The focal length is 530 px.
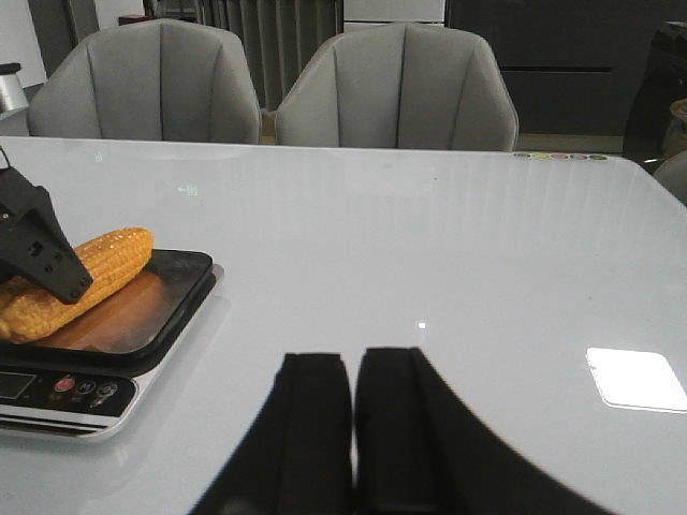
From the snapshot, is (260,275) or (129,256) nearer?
(129,256)

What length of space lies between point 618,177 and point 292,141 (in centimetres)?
60.7

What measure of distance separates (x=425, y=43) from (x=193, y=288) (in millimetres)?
859

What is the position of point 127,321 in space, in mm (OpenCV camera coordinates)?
(-151, 54, 378)

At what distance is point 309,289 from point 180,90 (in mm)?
844

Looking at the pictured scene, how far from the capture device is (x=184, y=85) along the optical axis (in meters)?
1.157

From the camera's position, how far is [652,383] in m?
0.371

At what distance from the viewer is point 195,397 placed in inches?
14.17

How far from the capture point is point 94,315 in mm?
384

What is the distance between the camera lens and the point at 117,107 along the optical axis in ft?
3.833

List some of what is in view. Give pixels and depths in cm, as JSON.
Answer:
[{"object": "scale", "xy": [119, 323], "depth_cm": 37.5}, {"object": "corn", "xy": [116, 258], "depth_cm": 40.0}]

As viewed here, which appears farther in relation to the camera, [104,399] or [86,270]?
[86,270]

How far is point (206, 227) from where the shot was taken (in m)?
0.600

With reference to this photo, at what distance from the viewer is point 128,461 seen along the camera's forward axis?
315mm

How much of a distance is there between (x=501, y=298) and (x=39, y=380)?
361mm

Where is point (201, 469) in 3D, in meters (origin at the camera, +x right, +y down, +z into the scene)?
(-0.081, 0.131, 0.310)

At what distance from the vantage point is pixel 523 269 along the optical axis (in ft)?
1.676

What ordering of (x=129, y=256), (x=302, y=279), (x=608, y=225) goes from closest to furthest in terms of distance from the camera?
1. (x=129, y=256)
2. (x=302, y=279)
3. (x=608, y=225)
